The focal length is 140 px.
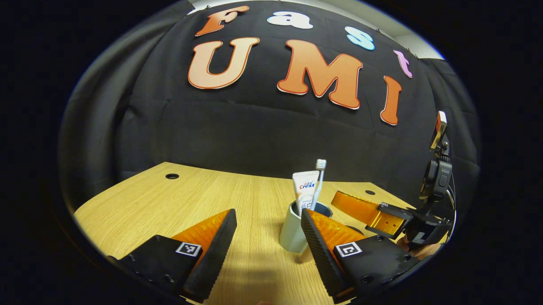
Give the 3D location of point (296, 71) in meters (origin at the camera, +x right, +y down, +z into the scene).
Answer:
(0.100, -0.361, 0.467)

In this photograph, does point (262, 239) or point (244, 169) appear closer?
point (262, 239)

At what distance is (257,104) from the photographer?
502 mm

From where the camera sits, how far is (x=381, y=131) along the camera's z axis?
1.867 feet

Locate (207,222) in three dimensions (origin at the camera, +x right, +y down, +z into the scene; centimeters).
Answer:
(-5.7, 7.1, 10.3)

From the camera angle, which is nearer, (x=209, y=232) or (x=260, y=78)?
(x=209, y=232)

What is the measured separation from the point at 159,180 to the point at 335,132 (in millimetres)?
717

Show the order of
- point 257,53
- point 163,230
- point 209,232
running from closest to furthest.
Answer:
1. point 209,232
2. point 163,230
3. point 257,53

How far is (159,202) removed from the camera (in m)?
0.267

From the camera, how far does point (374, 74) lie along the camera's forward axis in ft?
1.573

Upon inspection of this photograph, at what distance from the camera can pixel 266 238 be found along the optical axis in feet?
0.805

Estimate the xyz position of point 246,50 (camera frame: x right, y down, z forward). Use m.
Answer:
(-0.099, -0.479, 0.433)

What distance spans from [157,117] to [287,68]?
619 mm

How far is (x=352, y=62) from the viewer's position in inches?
18.09

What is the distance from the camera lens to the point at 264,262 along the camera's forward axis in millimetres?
179

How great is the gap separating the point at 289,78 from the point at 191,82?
402 mm

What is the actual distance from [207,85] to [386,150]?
94.0 cm

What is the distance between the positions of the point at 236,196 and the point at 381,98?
0.831 meters

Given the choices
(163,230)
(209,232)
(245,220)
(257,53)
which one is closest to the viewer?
(209,232)

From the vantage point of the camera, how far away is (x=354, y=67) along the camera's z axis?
1.531ft

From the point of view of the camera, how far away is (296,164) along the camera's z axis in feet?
1.907

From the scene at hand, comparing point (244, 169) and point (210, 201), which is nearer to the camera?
point (210, 201)

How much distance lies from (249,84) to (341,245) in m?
0.564
